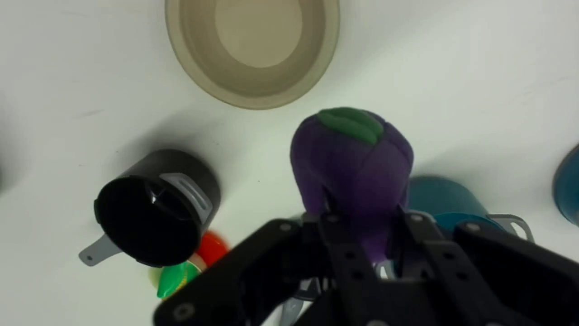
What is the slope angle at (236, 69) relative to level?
52°
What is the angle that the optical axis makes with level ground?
64°
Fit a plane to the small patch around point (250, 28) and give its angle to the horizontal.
0°
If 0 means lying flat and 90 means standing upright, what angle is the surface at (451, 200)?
89°
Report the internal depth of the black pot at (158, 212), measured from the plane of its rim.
75 millimeters
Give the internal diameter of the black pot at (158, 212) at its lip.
106 millimeters
